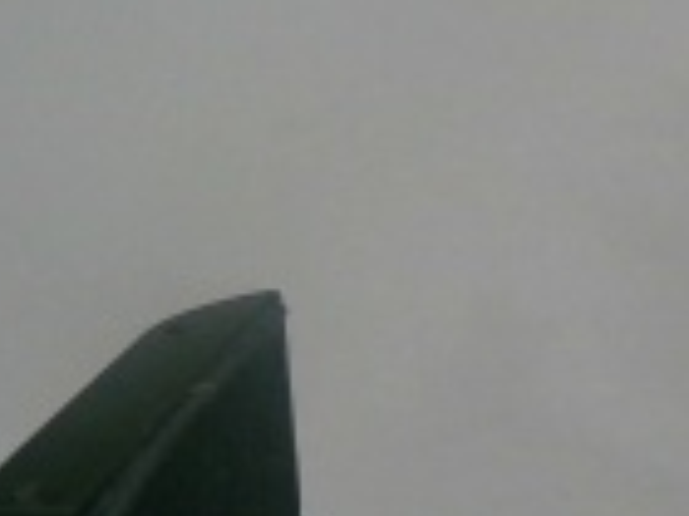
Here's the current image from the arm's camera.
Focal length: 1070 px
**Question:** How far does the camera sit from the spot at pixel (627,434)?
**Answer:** 0.155 metres

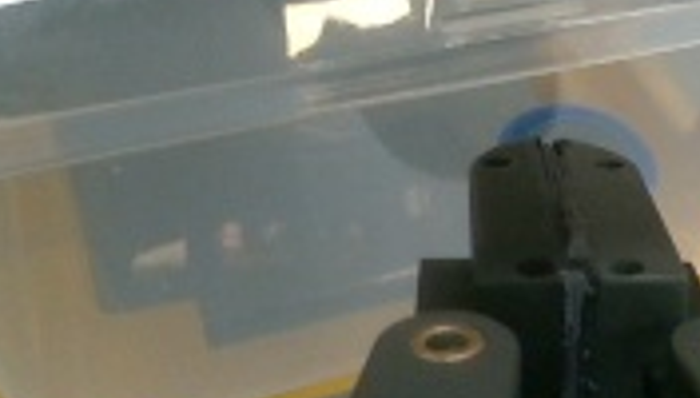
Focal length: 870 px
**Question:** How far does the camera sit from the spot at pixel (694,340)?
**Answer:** 0.079 metres

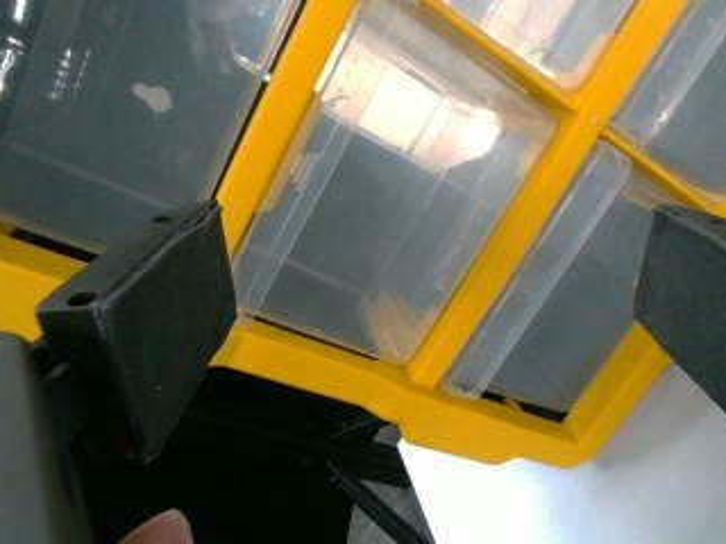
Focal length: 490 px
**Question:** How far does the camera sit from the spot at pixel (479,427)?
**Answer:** 0.205 metres

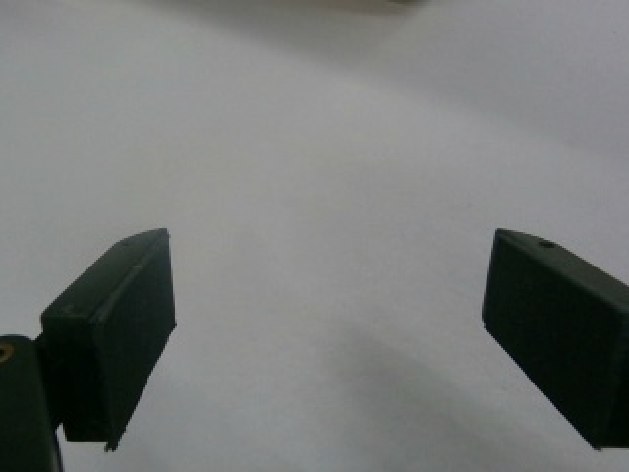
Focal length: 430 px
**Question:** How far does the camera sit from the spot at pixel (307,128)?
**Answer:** 0.208 metres

